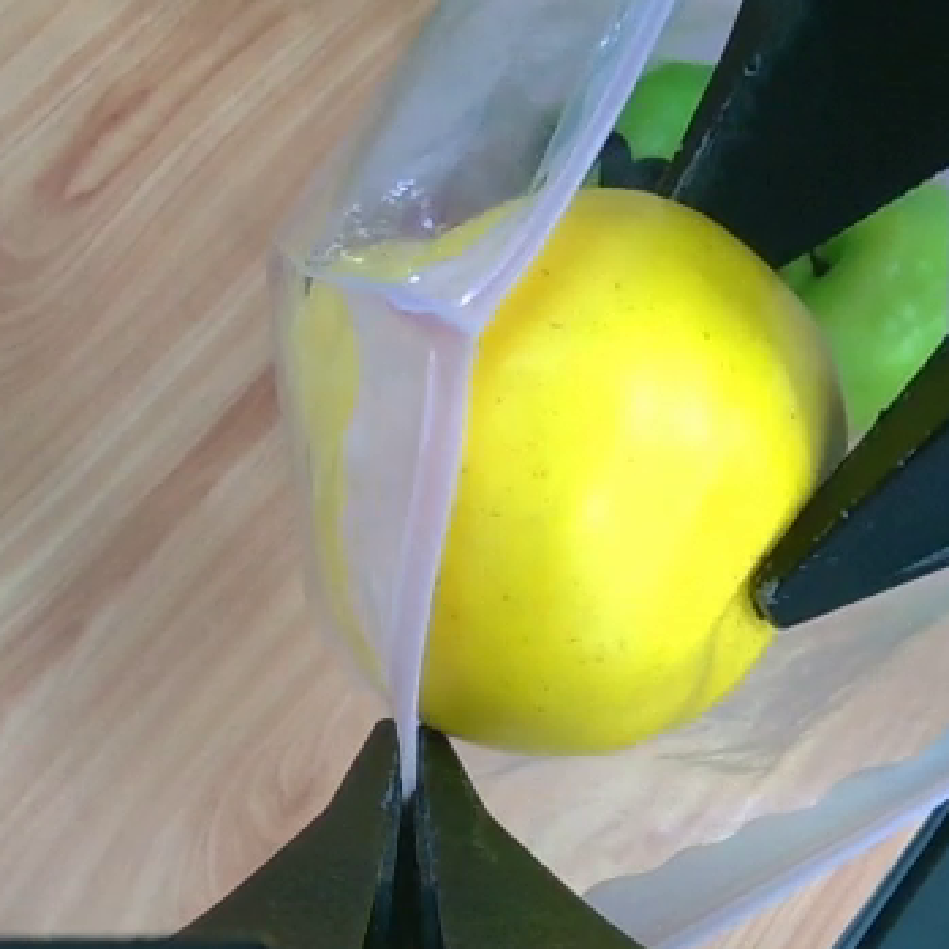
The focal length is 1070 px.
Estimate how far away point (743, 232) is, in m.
0.148
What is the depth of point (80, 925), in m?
0.320
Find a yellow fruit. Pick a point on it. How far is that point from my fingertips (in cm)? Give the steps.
Where the fingertips would meet: at (407, 757), depth ≈ 14.9 cm
Yellow fruit: at (653, 392), depth ≈ 10.7 cm
Forward = object depth - fingertip depth = 10.7 - 14.9 = -4.2 cm
Right of the fingertips ≈ 2.5 cm
Down from the fingertips ≈ -4.3 cm
Total distance = √(forward² + right² + down²) = √((-4.2)² + 2.5² + (-4.3)²) = 6.5 cm
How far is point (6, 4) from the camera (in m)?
0.339
